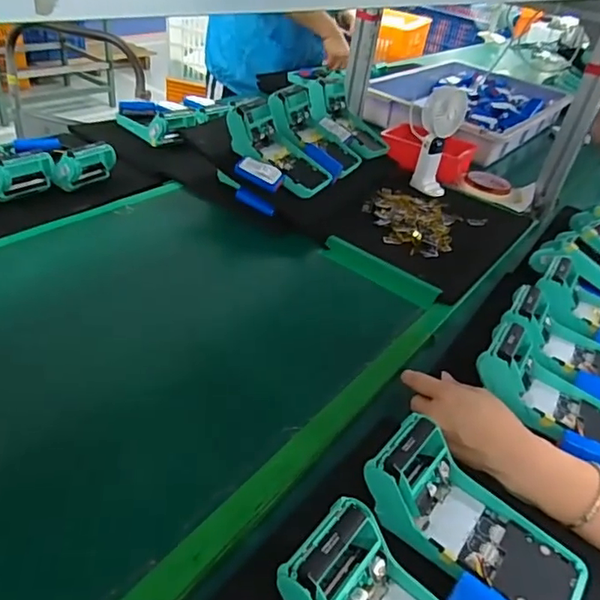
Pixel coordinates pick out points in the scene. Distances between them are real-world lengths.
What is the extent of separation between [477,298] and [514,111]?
31.43 inches

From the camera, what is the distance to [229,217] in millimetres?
798

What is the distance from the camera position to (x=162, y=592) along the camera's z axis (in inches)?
13.91

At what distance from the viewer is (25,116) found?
170.3 centimetres

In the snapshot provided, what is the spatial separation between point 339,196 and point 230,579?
1.954ft

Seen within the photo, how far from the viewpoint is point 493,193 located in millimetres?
1002

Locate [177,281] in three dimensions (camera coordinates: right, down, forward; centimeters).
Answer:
(-15.3, -2.3, 64.8)

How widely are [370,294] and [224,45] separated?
43.54 inches

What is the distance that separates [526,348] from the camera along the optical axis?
54.4 cm

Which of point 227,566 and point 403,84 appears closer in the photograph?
point 227,566

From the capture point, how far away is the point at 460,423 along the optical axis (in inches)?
18.44

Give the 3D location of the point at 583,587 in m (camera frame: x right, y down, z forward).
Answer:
(0.210, 0.213, 0.386)

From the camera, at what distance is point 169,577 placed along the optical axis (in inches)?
14.23

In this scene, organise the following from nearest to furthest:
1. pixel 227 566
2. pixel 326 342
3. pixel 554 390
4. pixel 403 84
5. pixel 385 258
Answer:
pixel 227 566 → pixel 554 390 → pixel 326 342 → pixel 385 258 → pixel 403 84

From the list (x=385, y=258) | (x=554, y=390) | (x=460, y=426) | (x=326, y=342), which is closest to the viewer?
(x=460, y=426)

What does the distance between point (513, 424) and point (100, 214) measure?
23.28 inches

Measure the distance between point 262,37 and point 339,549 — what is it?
139.6 centimetres

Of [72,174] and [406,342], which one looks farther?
[72,174]

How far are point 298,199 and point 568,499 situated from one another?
1.697 ft

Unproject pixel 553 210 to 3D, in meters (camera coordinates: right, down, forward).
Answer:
(0.487, -0.172, 1.000)

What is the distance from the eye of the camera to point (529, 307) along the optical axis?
59.0cm

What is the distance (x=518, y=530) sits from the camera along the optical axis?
1.371ft

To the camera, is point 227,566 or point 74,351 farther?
point 74,351
